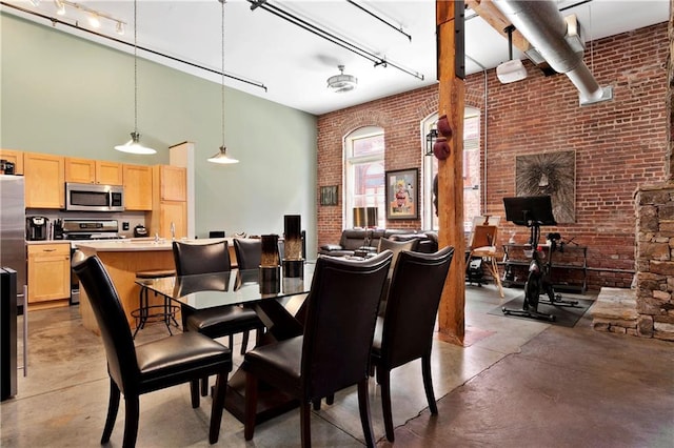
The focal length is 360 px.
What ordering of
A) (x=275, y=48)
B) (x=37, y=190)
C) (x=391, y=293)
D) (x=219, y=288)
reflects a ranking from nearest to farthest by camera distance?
(x=391, y=293) → (x=219, y=288) → (x=37, y=190) → (x=275, y=48)

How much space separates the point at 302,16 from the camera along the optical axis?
489 centimetres

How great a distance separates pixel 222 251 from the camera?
10.5 ft

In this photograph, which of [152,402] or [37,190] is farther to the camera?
[37,190]

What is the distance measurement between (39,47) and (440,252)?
632 cm

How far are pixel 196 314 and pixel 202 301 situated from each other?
0.80 meters

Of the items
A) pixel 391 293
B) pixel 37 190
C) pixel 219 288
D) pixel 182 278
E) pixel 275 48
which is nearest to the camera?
pixel 391 293

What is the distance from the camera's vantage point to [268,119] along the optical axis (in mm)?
8125

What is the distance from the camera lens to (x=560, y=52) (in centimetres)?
396

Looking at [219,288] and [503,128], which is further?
[503,128]

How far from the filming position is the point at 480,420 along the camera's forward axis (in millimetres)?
2068

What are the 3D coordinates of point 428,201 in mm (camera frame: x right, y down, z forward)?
(1867, -464, 7414)

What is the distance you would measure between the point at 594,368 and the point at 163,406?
121 inches

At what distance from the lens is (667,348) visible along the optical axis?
3.16 metres

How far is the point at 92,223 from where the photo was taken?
538 cm

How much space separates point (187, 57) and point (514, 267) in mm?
6584

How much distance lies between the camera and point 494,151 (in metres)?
6.45

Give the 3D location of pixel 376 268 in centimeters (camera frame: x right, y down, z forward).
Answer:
(18, 20, 163)

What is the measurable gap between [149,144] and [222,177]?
151 centimetres

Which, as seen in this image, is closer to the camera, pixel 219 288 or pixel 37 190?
pixel 219 288

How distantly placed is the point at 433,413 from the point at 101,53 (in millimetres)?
6741

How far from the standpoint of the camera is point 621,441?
6.12 ft

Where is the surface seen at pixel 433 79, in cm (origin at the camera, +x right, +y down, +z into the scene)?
(188, -282, 705)
